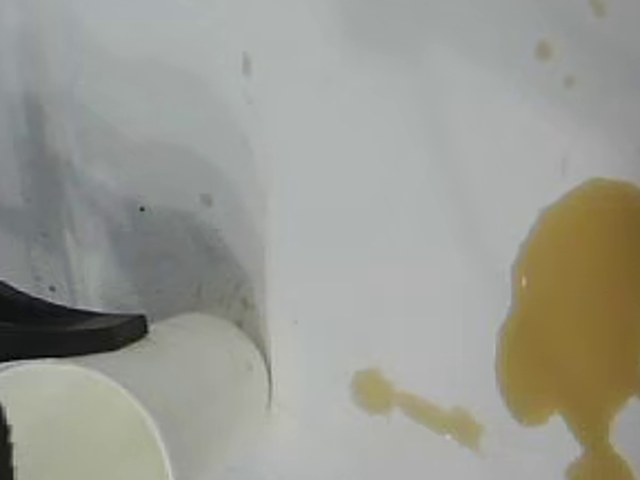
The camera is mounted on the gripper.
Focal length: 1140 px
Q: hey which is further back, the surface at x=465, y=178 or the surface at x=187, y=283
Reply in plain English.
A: My answer is the surface at x=187, y=283.
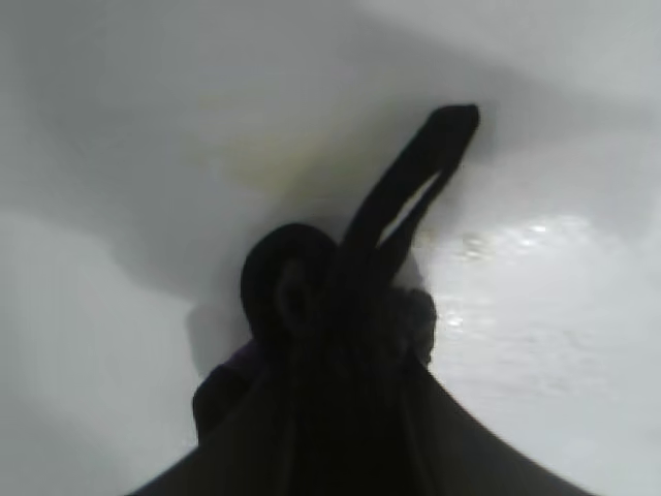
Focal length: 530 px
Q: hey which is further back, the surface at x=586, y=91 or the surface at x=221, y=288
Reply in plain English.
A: My answer is the surface at x=221, y=288.
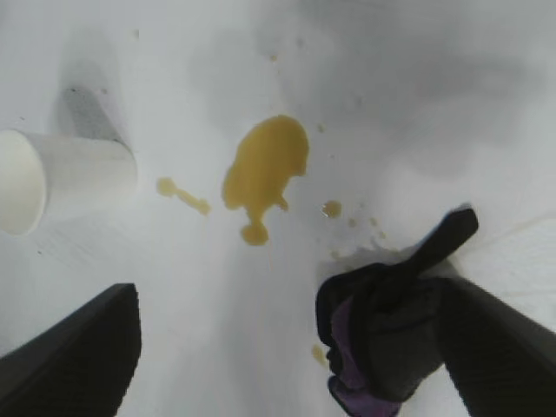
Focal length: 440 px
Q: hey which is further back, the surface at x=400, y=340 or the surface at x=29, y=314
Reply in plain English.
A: My answer is the surface at x=29, y=314.
